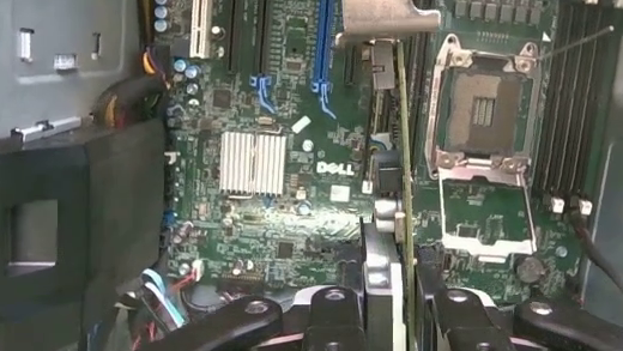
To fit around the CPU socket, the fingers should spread 3.0 inches.
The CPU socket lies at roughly 13.0 inches from the camera.
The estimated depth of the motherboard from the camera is 12.9 inches.
